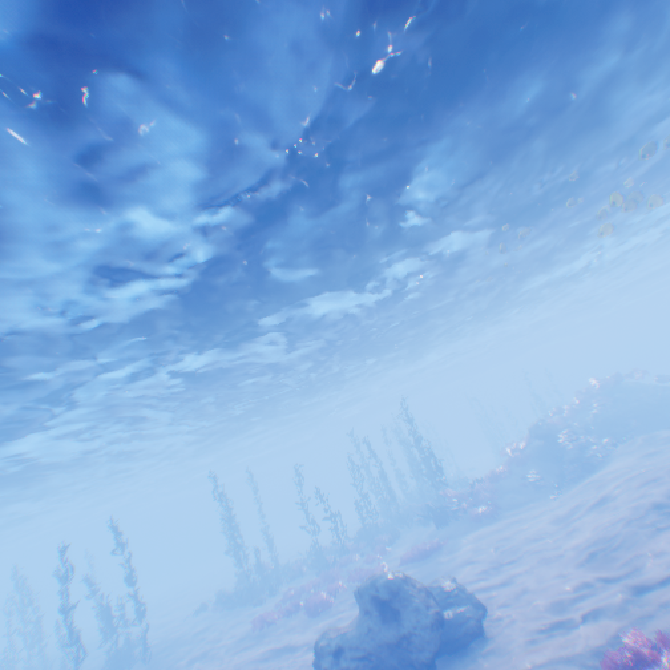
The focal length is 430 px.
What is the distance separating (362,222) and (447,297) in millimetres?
13576

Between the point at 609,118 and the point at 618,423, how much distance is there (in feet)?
72.3

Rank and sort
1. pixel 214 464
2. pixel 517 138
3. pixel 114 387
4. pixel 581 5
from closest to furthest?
pixel 581 5
pixel 517 138
pixel 114 387
pixel 214 464

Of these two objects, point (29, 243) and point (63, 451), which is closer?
point (29, 243)

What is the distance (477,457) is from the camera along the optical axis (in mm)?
59670

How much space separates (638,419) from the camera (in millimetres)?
29086

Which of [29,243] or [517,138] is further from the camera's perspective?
[517,138]

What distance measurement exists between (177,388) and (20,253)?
14435mm

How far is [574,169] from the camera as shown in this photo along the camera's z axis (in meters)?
16.7

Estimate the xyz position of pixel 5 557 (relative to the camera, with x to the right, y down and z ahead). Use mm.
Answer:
(-57403, 38900, 74431)

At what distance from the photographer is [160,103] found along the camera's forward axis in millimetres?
7910

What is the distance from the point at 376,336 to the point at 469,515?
12303 mm

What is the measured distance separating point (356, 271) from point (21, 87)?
12.7 m

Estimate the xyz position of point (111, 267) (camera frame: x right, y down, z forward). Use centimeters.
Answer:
(-616, -184, 1178)

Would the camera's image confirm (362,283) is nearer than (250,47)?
No

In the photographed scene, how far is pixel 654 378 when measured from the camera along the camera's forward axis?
109 ft

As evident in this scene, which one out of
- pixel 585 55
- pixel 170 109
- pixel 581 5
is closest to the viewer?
pixel 170 109

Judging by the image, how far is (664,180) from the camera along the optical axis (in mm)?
21495

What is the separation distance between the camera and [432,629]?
11.1 m

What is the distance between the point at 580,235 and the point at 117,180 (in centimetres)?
2495

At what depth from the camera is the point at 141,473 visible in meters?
45.6

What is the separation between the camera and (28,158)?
26.2 ft

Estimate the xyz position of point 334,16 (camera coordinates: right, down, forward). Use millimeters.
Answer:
(-9, -5648, 7607)
